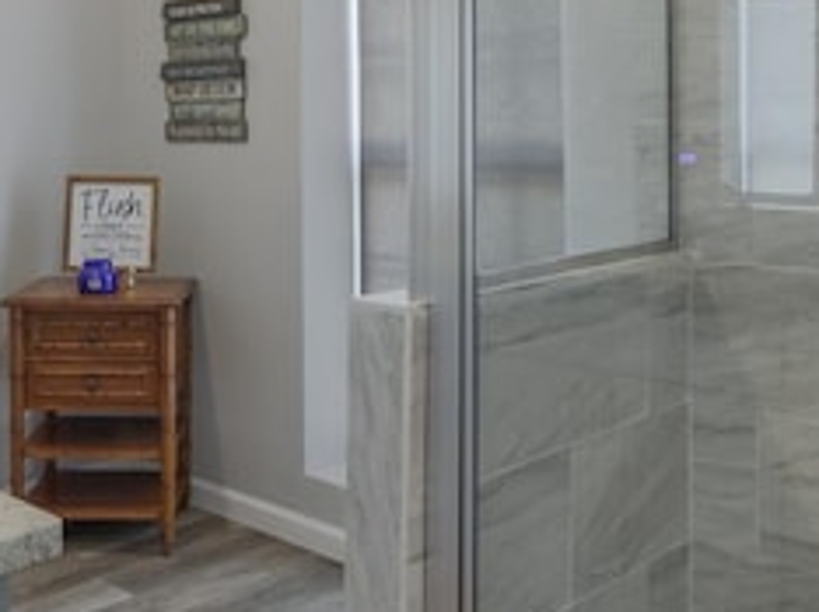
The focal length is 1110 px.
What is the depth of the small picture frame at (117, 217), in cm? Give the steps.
Edges: (62, 223), (158, 223)
Physical size ~ 29.0 cm
Size in pixels = 158 - 62 = 96 px
Distance = focal length * physical size / size in pixels = 1110 * 29.0 / 96 = 335.3 cm
